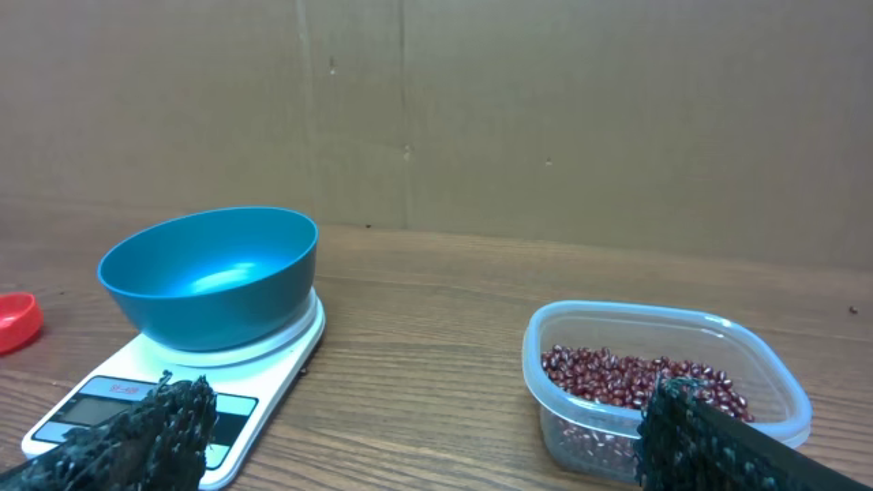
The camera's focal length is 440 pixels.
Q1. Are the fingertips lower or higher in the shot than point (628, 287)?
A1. Lower.

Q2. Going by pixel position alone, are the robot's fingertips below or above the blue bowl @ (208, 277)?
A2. Below.

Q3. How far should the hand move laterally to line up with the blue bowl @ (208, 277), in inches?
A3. Left by 8.7 inches.

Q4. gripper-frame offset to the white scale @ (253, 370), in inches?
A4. Left by 5.6 inches, then down by 6.3 inches, then forward by 7.8 inches.

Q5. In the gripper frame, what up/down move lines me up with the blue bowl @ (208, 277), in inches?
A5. Down by 5.4 inches.

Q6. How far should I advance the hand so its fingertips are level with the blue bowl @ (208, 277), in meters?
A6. 0.304 meters.

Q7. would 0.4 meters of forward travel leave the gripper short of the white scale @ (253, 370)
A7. No.

